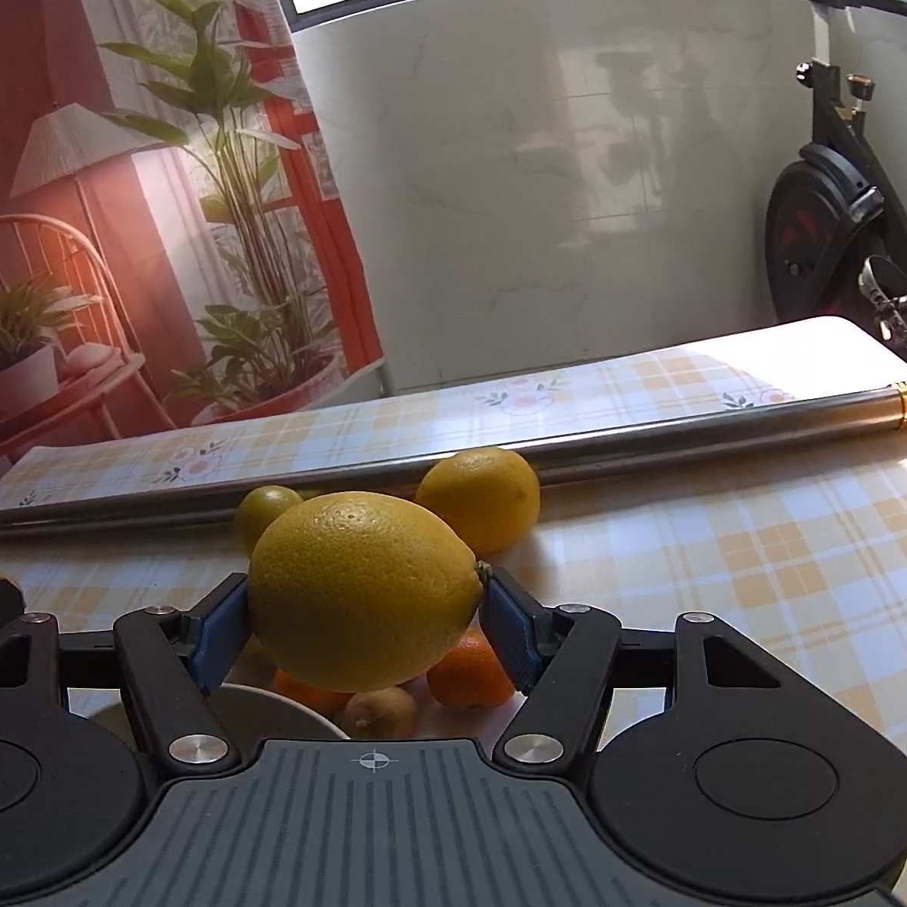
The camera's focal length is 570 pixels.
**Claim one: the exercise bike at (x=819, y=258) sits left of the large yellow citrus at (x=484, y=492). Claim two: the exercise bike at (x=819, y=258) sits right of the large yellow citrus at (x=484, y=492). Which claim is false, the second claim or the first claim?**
the first claim

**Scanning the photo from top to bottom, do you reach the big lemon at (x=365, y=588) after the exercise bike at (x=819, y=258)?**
yes

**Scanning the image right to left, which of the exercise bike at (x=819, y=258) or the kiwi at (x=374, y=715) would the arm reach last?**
the kiwi

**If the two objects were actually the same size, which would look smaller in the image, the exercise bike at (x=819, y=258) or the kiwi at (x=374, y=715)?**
the exercise bike

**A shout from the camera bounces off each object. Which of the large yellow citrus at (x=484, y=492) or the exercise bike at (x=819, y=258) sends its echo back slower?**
the exercise bike

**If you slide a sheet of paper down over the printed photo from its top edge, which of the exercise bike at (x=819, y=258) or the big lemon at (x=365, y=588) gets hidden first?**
the exercise bike

